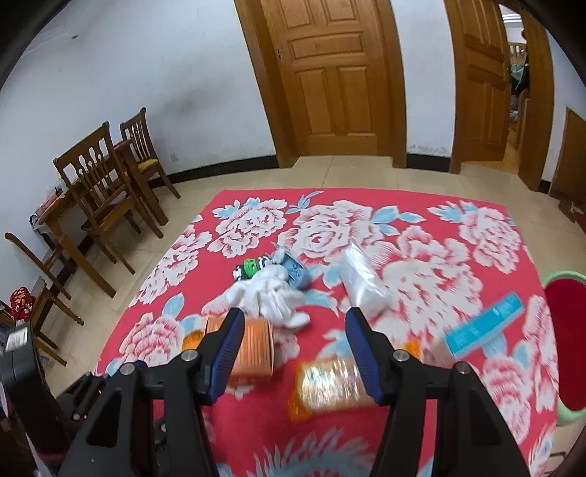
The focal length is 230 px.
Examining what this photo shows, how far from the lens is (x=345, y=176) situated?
4.738 feet

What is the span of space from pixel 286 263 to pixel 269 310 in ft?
0.260

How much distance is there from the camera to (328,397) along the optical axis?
132 millimetres

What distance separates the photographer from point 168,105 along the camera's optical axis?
1420 millimetres

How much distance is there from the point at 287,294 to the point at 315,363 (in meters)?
0.061

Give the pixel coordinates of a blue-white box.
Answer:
[483, 327]

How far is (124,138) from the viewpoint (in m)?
1.403

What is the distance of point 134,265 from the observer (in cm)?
125.6

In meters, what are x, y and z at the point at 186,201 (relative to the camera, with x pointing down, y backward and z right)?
(-0.452, -1.698, -0.899)

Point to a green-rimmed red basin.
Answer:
(568, 338)

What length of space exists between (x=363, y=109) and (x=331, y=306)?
1.660 m

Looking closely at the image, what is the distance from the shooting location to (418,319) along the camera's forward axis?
0.176 m

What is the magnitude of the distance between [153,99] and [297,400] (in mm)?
2349

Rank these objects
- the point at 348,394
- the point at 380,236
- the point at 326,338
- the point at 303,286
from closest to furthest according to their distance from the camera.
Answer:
the point at 348,394, the point at 326,338, the point at 303,286, the point at 380,236

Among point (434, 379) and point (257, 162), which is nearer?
point (434, 379)

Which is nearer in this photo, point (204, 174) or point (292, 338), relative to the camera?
point (292, 338)

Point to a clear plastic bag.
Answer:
(363, 283)

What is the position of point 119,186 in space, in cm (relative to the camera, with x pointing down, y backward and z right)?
(-44.0, -106.4, -111.4)

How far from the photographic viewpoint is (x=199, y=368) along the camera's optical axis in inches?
2.80

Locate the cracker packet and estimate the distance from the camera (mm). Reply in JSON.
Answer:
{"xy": [330, 385], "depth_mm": 138}

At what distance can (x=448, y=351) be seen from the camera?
0.110 m
